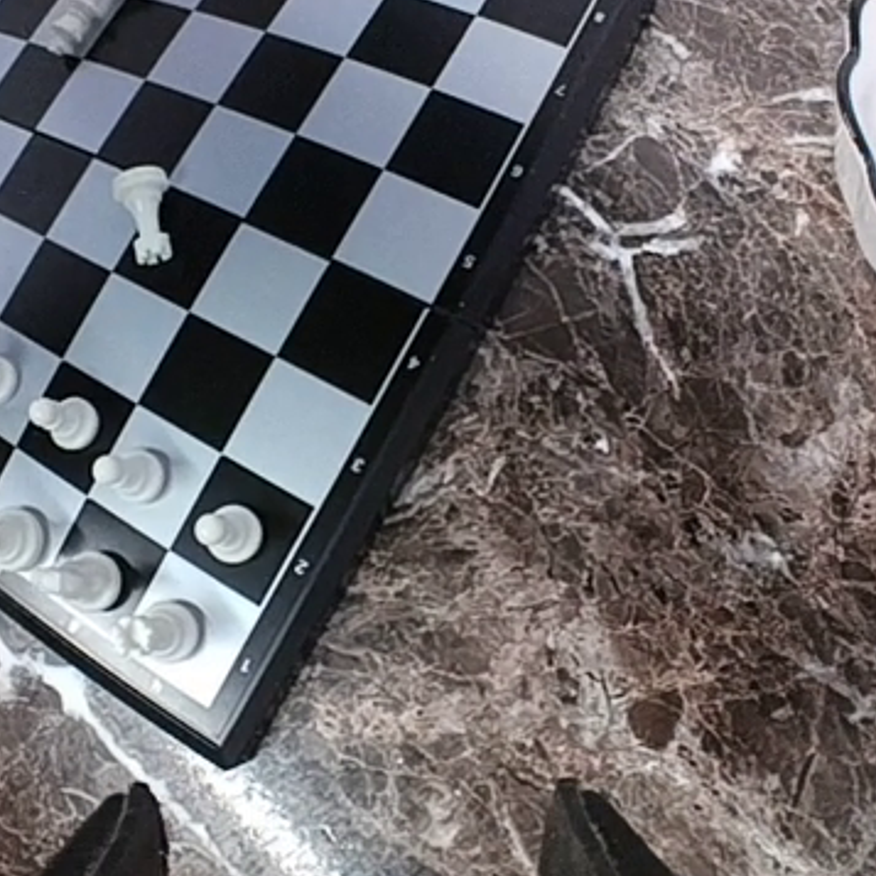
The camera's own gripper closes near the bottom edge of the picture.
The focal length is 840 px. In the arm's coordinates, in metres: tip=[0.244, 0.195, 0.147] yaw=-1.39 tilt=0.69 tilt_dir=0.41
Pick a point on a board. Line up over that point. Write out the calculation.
Board: pixel (364, 74)
Where the gripper would land: (446, 700)
Offset right in the image ≈ -0.018 m
Offset up in the image ≈ 0.188 m
Image right, in the arm's axes = (cos(yaw), sin(yaw)) = (cos(-1.39), sin(-1.39)) = (0.180, -0.984)
Image up, in the arm's axes = (-sin(yaw), cos(yaw)) = (0.984, 0.180)
Move = offset right × image right + offset up × image up = -0.018 × (0.180, -0.984) + 0.188 × (0.984, 0.180) = (0.182, 0.052) m
New position = tip + move = (0.244, 0.195) + (0.182, 0.052) = (0.426, 0.247) m
Length of the move = √(0.182² + 0.052²) = 0.189 m
Lined up before the move (within 0.02 m)? 0.189 ≥ 0.02, so no
